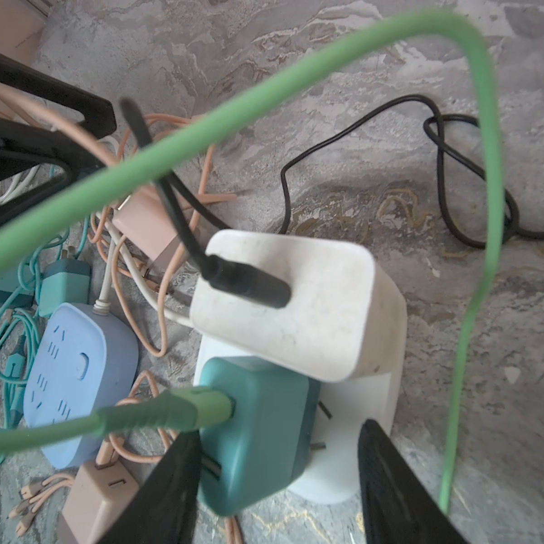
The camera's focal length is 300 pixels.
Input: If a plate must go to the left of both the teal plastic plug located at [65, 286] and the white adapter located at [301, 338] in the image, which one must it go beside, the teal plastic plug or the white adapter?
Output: the teal plastic plug
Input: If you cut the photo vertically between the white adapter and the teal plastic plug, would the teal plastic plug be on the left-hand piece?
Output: yes
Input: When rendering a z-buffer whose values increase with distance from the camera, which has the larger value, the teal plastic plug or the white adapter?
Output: the teal plastic plug
